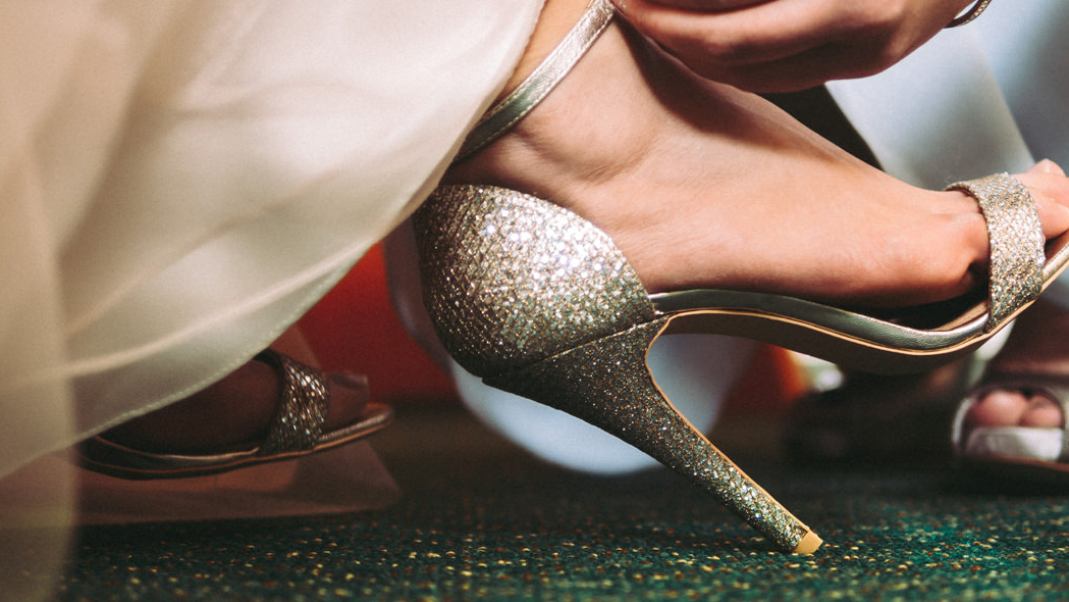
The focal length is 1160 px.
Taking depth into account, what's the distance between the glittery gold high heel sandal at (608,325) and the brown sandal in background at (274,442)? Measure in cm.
14.1 cm
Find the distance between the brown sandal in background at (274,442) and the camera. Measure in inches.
16.9 in
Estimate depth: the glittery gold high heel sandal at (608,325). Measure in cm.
37.9 cm
